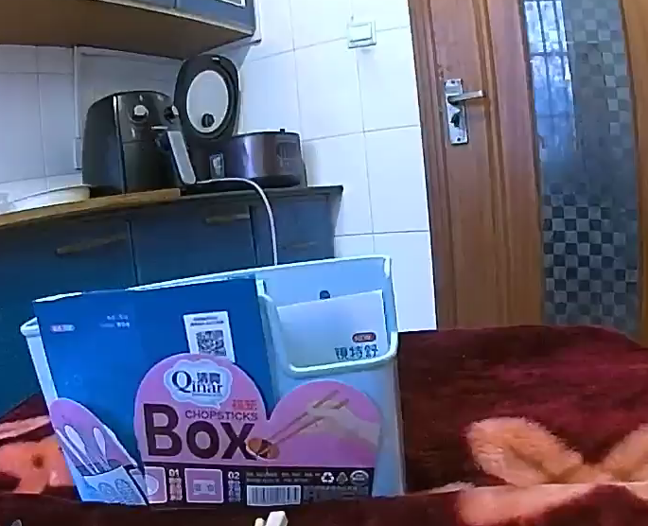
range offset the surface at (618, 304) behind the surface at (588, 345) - 0.9 m.
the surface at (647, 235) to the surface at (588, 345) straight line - 1.0 m.
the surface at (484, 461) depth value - 0.3 m.
